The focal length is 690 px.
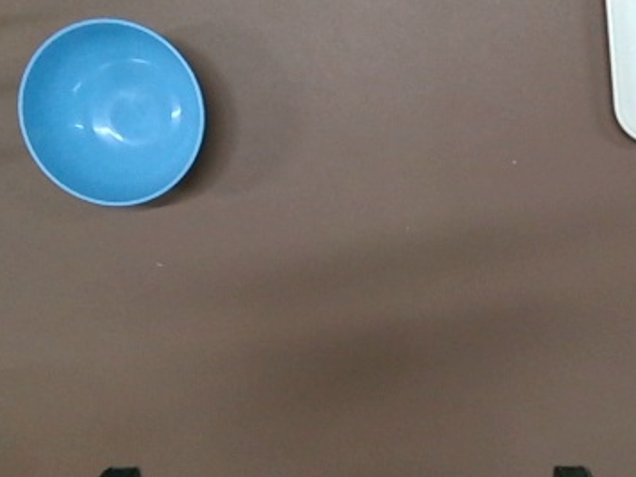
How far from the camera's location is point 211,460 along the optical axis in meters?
0.617

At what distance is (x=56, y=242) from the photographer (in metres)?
0.594

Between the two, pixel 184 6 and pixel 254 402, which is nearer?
pixel 184 6

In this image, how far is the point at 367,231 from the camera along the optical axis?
56.5cm

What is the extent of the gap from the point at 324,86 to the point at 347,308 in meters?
0.182

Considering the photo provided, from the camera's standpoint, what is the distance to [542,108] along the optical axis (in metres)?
0.532

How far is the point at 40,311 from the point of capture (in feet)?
1.990

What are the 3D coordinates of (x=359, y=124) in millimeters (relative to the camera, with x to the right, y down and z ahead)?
(34, -91, 550)

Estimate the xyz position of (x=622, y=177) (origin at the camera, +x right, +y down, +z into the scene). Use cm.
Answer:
(24.6, -4.9, 53.6)

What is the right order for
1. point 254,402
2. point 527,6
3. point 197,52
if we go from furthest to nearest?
point 254,402 → point 197,52 → point 527,6

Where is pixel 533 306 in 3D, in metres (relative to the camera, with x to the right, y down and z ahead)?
(0.180, 0.057, 0.563)

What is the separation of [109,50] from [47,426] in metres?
0.325

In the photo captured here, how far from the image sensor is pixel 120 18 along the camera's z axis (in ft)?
1.817

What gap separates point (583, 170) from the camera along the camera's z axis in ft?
1.766

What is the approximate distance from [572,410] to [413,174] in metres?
0.245

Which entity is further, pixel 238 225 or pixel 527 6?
pixel 238 225

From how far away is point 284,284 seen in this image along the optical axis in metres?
0.581

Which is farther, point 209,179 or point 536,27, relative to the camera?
point 209,179

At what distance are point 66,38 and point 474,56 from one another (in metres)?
0.301

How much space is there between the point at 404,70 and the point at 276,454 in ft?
1.126

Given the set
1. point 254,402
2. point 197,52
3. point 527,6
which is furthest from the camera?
point 254,402

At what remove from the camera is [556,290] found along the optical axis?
558 millimetres

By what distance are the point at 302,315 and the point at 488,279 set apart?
157 mm
